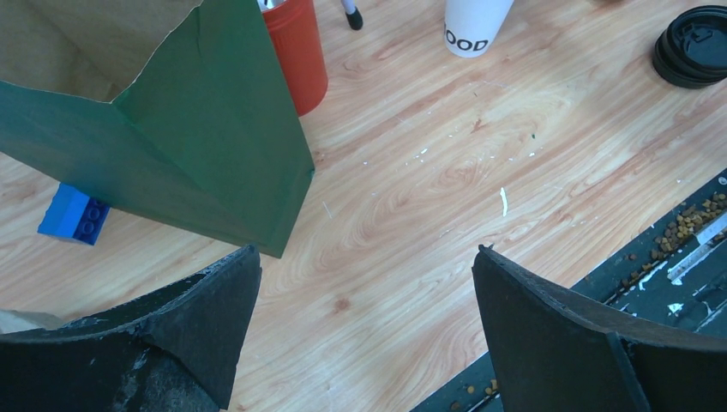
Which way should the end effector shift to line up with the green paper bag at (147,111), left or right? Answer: Left.
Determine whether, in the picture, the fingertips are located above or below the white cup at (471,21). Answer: Below.
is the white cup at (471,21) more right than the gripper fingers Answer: Yes.
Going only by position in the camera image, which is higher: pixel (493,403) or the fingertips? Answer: The fingertips.
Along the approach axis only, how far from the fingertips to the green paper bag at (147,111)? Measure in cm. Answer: Around 5.1 cm.
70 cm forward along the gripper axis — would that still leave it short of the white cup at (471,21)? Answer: No.
